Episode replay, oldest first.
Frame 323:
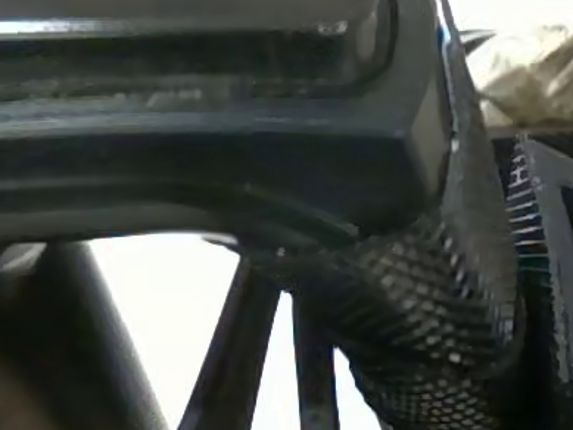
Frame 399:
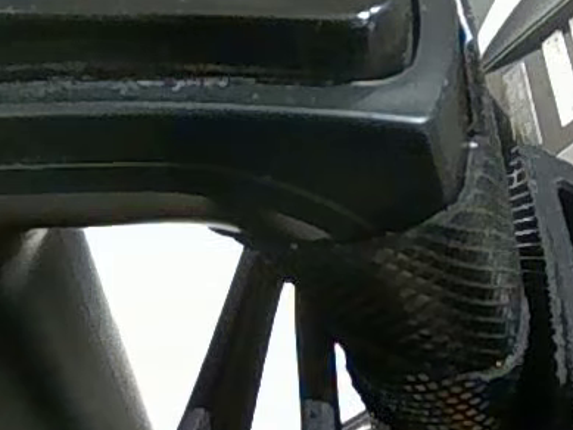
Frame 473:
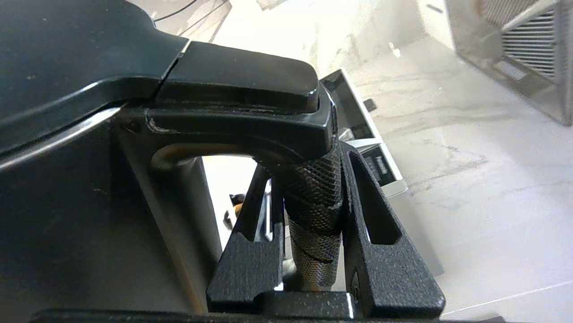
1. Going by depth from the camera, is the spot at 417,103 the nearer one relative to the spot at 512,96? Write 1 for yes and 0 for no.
0
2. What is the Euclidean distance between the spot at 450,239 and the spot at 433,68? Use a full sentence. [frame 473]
The distance from the spot at 450,239 to the spot at 433,68 is 79.6 cm.
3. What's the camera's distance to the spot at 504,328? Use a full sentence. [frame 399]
From the lens, the spot at 504,328 is about 9.4 cm away.
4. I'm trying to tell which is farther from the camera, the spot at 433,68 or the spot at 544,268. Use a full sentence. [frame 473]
Comparing how far the spot at 433,68 and the spot at 544,268 are from the camera, the farther is the spot at 433,68.
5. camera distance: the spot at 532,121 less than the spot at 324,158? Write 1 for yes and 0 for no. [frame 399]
0
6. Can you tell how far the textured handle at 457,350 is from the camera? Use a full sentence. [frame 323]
The photo places the textured handle at 457,350 at a depth of 9.4 cm.
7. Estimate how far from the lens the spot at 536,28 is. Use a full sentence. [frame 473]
From the lens, the spot at 536,28 is about 69.6 cm away.
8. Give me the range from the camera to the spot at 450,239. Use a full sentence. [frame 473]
Along the camera's viewing axis, the spot at 450,239 is 71.5 cm out.
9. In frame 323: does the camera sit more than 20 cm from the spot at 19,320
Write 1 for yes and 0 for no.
0
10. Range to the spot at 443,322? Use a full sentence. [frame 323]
Measured from the camera, the spot at 443,322 is 9.1 cm away.
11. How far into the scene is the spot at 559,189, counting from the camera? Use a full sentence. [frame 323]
By my estimate, the spot at 559,189 is 11.8 cm from the camera.
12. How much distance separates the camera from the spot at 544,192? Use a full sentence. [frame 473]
Along the camera's viewing axis, the spot at 544,192 is 68.1 cm out.
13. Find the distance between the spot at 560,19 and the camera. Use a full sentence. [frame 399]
Along the camera's viewing axis, the spot at 560,19 is 51.7 cm out.
